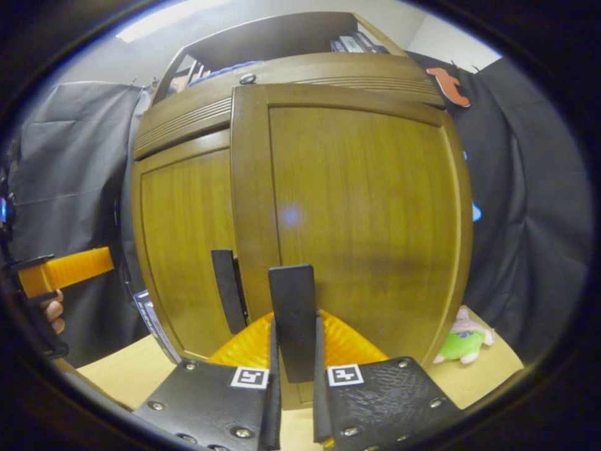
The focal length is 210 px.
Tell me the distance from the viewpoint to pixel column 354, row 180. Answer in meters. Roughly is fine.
0.13
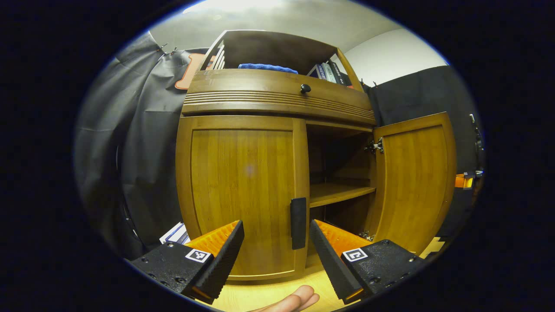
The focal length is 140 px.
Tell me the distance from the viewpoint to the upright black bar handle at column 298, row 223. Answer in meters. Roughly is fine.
0.23
